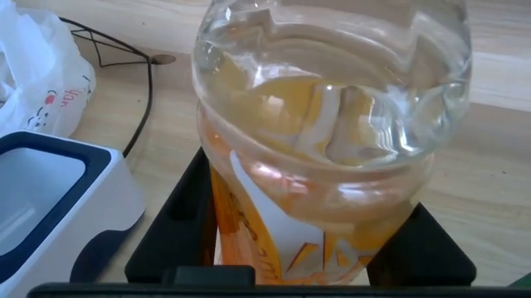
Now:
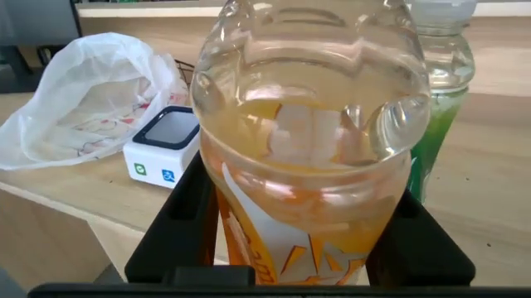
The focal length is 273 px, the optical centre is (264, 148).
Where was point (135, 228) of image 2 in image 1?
out of view
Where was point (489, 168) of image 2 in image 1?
out of view
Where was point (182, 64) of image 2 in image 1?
[99, 33]
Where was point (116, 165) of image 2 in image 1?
out of view
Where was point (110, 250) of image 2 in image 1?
out of view
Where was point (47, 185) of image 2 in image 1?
out of view
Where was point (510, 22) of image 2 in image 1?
out of view
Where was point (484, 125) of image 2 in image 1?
out of view
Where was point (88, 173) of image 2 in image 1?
out of view
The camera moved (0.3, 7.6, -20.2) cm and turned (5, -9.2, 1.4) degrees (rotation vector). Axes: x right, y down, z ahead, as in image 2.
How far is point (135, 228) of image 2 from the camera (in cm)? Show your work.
In image 1: out of view, so can't triangulate
Estimated depth ≈ 32.5 cm
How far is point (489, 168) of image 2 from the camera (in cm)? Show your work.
In image 1: out of view, so can't triangulate
Estimated depth ≈ 35.8 cm
